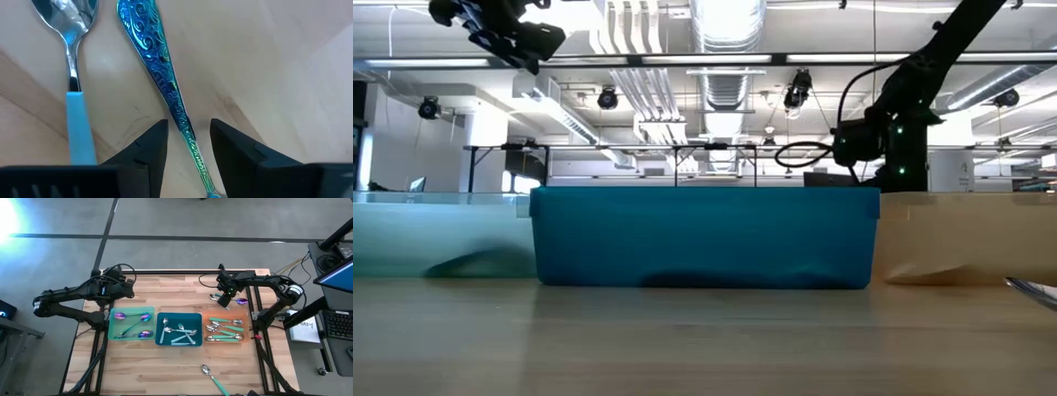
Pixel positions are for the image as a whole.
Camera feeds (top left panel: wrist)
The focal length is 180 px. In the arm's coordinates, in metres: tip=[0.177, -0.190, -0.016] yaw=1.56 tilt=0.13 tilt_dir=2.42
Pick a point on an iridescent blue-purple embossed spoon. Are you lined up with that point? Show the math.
Iridescent blue-purple embossed spoon: pixel (160, 77)
Going straight down, the gripper lands at: (194, 129)
Error right in the picture ≈ -0.019 m
Error up in the picture ≈ 0.034 m
Picture right, in the arm's axes = (cos(yaw), sin(yaw)) = (cos(1.56), sin(1.56)) = (0.011, 1.000)
Picture up, in the arm's axes = (-sin(yaw), cos(yaw)) = (-1.000, 0.011)
Move = error right × picture right + error up × picture up = -0.019 × (0.011, 1.000) + 0.034 × (-1.000, 0.011) = (-0.034, -0.019) m
Target = tip + move = (0.177, -0.190) + (-0.034, -0.019) = (0.143, -0.209) m
Length of the move = √((-0.034)² + (-0.019)²) = 0.039 m
Lined up (within 0.02 m)? 0.039 ≥ 0.02, so no
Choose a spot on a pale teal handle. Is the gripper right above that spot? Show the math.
Pale teal handle: pixel (81, 129)
Going straight down, the gripper lands at: (194, 129)
Error right in the picture ≈ -0.061 m
Error up in the picture ≈ 0.007 m
Picture right, in the arm's axes = (cos(yaw), sin(yaw)) = (cos(1.56), sin(1.56)) = (0.011, 1.000)
Picture up, in the arm's axes = (-sin(yaw), cos(yaw)) = (-1.000, 0.011)
Move = error right × picture right + error up × picture up = -0.061 × (0.011, 1.000) + 0.007 × (-1.000, 0.011) = (-0.008, -0.061) m
Target = tip + move = (0.177, -0.190) + (-0.008, -0.061) = (0.169, -0.251) m
Length of the move = √((-0.008)² + (-0.061)²) = 0.062 m
Lined up (within 0.02 m)? 0.062 ≥ 0.02, so no
